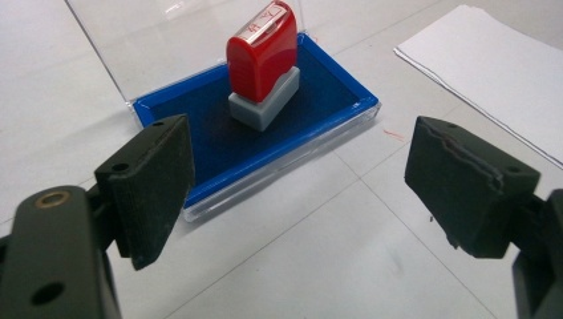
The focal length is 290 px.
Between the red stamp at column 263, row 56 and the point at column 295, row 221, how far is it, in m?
Looks like 0.087 meters.
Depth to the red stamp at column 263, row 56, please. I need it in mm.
It's roughly 141 millimeters from the lens.
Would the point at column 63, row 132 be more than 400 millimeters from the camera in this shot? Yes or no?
No
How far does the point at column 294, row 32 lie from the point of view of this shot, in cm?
Maybe 15.6 centimeters.
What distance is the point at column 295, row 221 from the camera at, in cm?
15.7 centimeters or so.
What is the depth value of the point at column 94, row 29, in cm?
Around 24.4 centimeters.
